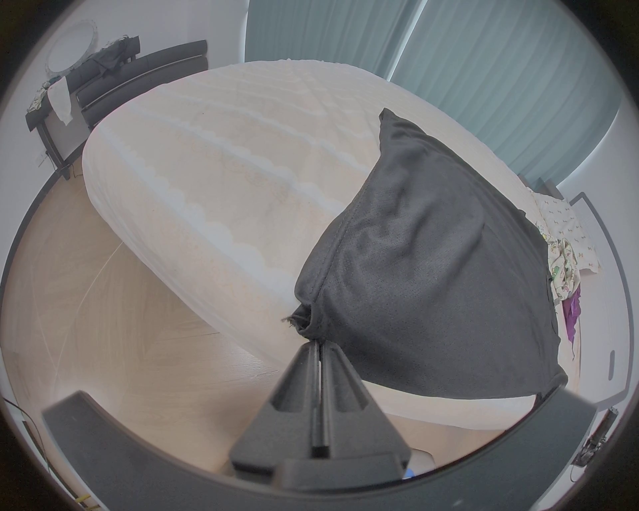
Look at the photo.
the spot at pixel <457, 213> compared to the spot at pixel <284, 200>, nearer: spot at pixel <284, 200>
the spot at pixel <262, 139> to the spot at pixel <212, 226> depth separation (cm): 5
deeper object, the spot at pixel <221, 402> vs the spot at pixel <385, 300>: spot at pixel <221, 402>
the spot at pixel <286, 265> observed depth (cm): 11
